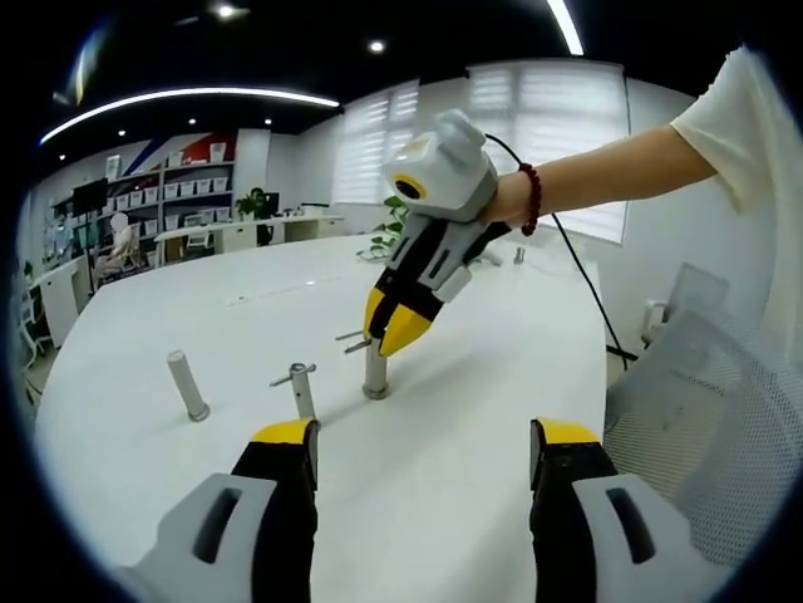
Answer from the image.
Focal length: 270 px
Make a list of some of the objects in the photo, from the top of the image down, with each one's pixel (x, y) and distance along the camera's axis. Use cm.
- white window blind: [375, 126], 312.1 cm
- white storage bin: [217, 150], 310.2 cm

